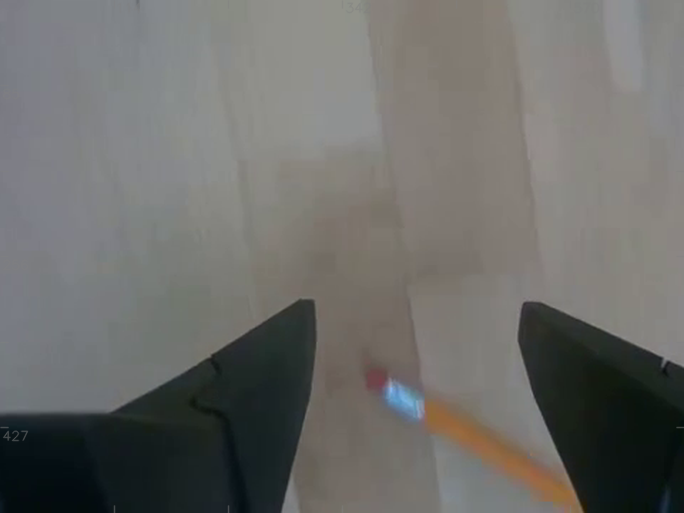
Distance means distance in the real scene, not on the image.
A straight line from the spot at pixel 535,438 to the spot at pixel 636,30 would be fourteen centimetres long.
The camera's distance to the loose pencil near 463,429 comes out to fifteen centimetres.
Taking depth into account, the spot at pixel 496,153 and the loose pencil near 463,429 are nine centimetres apart.
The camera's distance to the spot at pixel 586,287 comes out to fifteen centimetres.
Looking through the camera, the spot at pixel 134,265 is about fifteen centimetres away.
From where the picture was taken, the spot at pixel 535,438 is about sixteen centimetres away.
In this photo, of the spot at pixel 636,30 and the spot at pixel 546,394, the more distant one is the spot at pixel 636,30.
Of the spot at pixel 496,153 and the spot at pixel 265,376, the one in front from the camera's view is the spot at pixel 265,376.
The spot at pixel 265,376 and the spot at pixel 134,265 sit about nine centimetres from each other.
